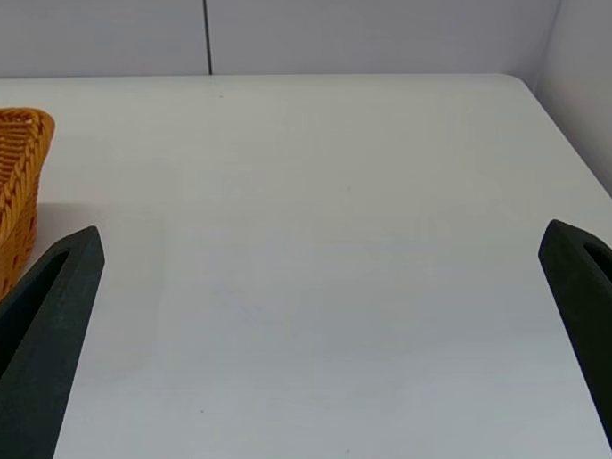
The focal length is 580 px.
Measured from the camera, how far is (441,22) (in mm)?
682

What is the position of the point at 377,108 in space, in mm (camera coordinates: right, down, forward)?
(76, -131, 641)

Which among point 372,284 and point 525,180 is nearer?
point 372,284

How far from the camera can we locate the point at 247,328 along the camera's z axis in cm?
38.0

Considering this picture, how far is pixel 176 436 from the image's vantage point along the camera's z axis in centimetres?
31.3

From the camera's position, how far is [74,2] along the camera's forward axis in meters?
0.66

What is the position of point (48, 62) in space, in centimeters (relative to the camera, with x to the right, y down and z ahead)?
(-32.2, -20.7, 70.9)

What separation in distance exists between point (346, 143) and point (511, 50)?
26.7 centimetres

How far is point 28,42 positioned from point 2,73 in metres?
0.06

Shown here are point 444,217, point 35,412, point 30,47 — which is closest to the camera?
point 35,412

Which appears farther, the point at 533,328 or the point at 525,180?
the point at 525,180

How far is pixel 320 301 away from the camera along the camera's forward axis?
0.40 m

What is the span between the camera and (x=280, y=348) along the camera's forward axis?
36.6 cm

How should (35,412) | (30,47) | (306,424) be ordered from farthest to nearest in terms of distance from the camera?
(30,47) → (306,424) → (35,412)

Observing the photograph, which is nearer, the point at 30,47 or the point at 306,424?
the point at 306,424

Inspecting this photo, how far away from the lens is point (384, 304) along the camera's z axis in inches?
15.73

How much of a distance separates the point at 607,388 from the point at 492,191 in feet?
1.41

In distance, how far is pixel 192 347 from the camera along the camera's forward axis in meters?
0.37

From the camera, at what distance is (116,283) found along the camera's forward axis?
41.5cm

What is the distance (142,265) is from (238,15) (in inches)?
14.50

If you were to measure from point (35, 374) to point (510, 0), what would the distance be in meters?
0.70

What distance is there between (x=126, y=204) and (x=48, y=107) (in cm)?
24.3

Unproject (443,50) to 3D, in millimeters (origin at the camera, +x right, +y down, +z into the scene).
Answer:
(160, -210, 702)
